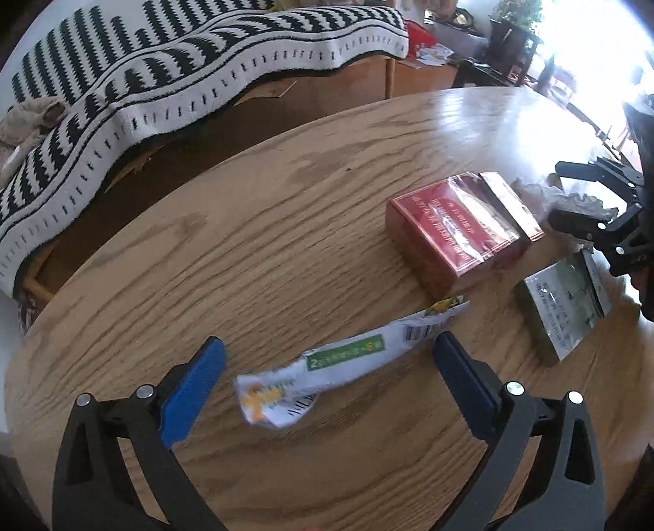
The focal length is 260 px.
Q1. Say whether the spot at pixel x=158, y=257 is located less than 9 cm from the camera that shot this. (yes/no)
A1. No.

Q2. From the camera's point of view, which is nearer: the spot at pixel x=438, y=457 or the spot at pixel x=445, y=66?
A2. spot at pixel x=438, y=457

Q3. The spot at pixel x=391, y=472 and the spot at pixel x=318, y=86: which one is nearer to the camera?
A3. spot at pixel x=391, y=472

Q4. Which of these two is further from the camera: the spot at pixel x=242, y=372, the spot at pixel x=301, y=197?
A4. spot at pixel x=301, y=197

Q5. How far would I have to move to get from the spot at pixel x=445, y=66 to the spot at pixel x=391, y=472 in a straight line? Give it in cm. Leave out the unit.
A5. 242.4

